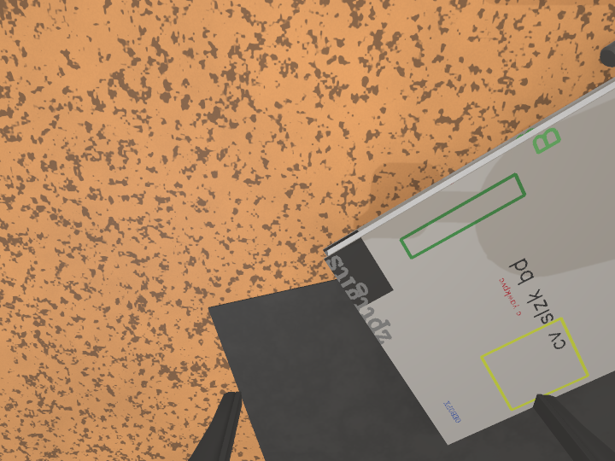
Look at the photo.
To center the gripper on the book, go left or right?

right

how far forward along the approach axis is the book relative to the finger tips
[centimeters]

~7.5 centimetres

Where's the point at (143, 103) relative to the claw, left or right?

left

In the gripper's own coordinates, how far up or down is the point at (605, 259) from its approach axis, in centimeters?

up 0.7 centimetres

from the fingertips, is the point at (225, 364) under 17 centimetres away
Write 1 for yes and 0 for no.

1

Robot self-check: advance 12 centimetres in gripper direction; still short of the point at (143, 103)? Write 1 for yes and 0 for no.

0

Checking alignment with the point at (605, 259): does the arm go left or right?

right

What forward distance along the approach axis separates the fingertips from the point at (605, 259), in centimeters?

~7.6 centimetres

